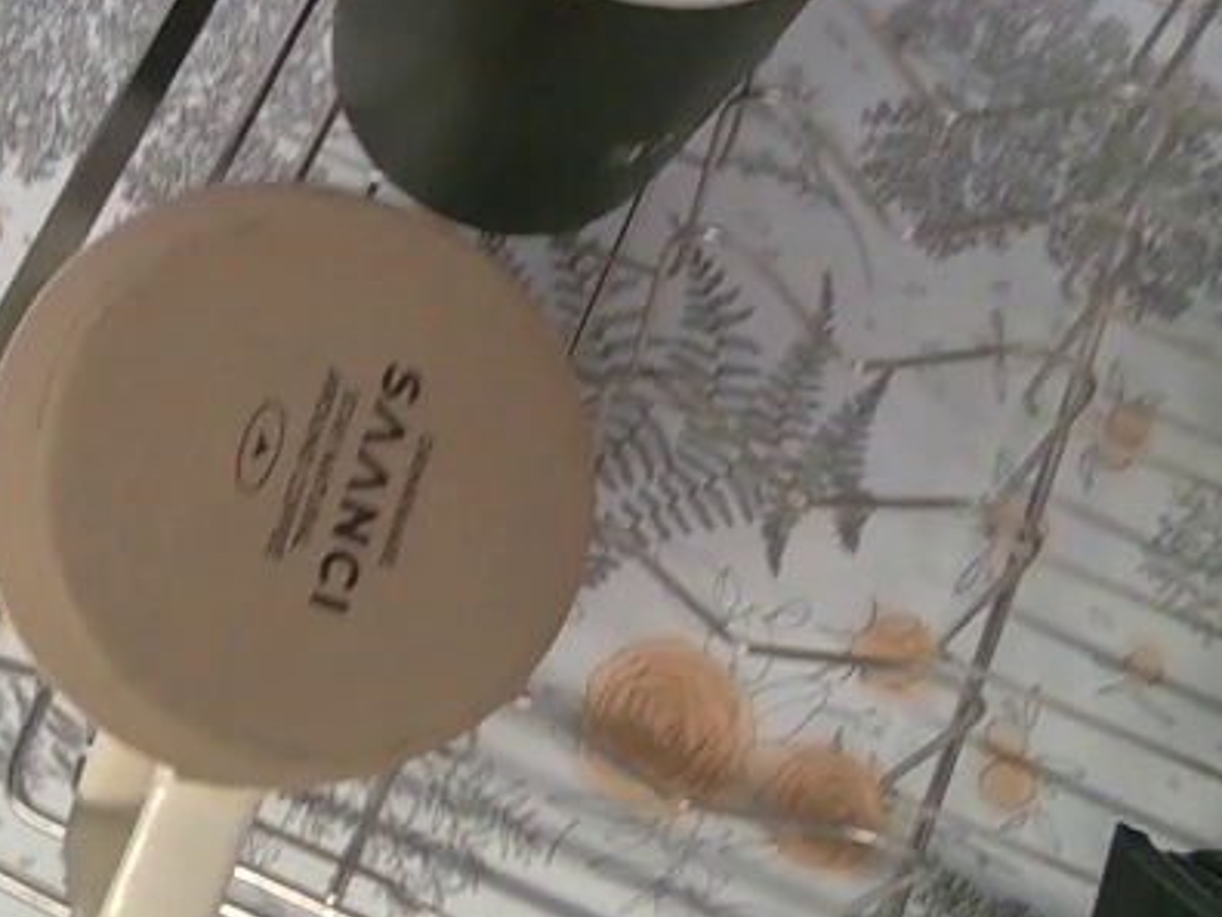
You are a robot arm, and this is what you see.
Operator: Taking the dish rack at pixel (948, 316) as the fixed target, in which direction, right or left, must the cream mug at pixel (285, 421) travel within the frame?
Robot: Right
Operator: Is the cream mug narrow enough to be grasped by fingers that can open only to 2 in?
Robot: No
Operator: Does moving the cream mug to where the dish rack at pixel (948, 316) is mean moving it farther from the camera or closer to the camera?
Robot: Farther
